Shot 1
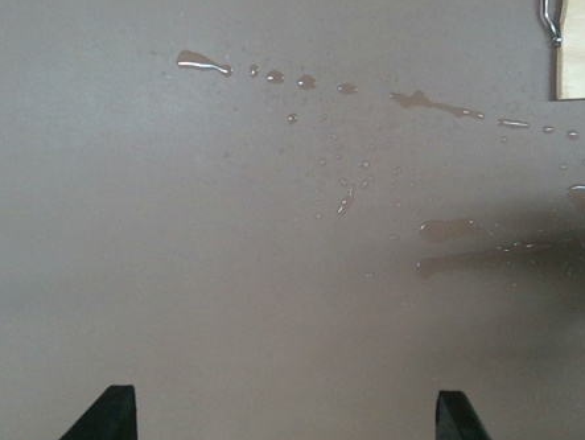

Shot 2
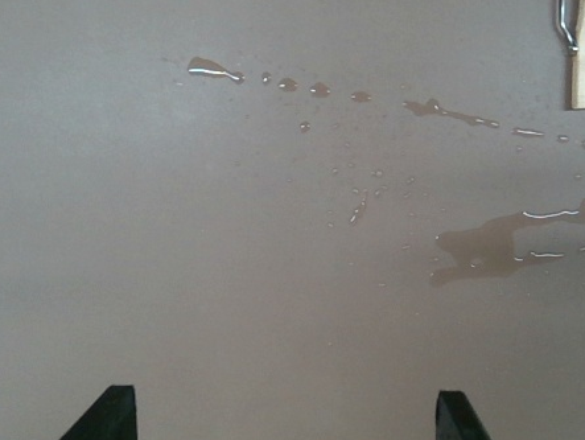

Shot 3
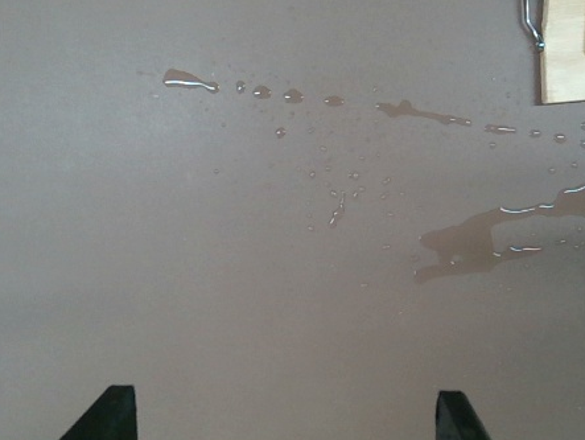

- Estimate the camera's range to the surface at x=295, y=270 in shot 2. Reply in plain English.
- That's 0.620 m.
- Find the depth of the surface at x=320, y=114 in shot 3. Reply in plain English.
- It's about 0.593 m away.
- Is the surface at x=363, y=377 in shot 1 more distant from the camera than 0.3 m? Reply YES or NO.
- YES
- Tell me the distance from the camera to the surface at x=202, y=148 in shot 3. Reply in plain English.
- Estimated at 0.609 m.
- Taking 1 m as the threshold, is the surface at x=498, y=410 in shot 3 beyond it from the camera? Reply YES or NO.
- NO
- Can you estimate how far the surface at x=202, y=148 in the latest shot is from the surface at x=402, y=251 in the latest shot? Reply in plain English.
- 0.267 m or so.
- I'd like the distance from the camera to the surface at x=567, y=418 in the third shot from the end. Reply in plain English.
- The camera is 0.637 m from the surface at x=567, y=418 in the third shot from the end.
